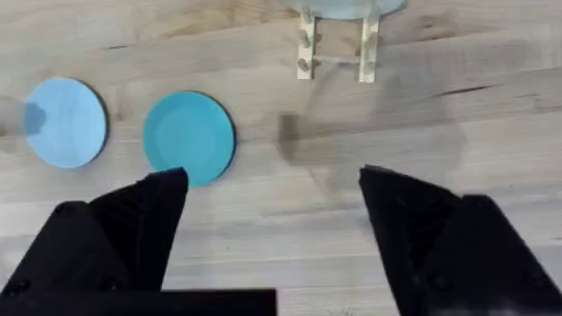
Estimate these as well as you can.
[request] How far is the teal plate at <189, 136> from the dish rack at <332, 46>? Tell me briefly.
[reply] Straight line: 19.8 centimetres.
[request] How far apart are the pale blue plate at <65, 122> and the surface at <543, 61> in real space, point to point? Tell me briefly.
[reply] Roughly 55.4 centimetres.
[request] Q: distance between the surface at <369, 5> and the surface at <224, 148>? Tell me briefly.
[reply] About 22.0 centimetres, straight-line.
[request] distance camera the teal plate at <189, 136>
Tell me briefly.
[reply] About 45.6 centimetres from the camera.
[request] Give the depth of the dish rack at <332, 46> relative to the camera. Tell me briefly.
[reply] 42.1 centimetres or so.
